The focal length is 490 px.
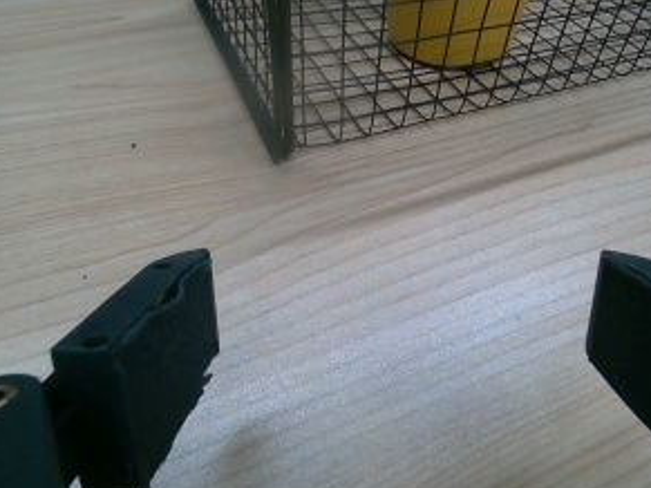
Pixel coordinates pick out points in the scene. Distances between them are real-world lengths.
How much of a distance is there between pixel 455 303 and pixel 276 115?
8.3 cm

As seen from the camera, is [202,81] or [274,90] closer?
[274,90]

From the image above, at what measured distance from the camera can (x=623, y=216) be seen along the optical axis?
0.161 m

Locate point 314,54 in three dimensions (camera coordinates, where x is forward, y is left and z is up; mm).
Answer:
(222, 5, 86)

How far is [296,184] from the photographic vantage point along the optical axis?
17.0 cm

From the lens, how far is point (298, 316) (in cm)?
13.5

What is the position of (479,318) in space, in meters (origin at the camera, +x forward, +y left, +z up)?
(0.135, -0.044, -0.021)

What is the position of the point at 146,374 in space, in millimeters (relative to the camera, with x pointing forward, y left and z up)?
(68, 25, -18)

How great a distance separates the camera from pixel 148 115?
0.194 metres

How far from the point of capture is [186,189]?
168 millimetres

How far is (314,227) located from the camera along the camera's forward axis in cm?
15.7

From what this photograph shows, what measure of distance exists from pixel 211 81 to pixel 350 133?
0.221ft

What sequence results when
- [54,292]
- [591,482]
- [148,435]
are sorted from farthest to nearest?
[54,292]
[591,482]
[148,435]

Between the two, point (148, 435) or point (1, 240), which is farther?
point (1, 240)

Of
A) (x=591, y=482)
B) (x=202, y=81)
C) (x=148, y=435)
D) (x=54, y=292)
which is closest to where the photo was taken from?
(x=148, y=435)

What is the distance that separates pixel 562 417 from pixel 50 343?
5.21 inches

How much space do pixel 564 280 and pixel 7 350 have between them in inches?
6.14

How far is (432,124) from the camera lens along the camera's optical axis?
19.3cm

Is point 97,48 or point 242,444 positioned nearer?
point 242,444

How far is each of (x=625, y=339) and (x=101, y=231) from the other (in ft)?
0.472

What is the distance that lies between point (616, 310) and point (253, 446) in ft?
0.270

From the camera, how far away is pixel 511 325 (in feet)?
0.437

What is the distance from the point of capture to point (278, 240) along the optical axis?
0.153 metres
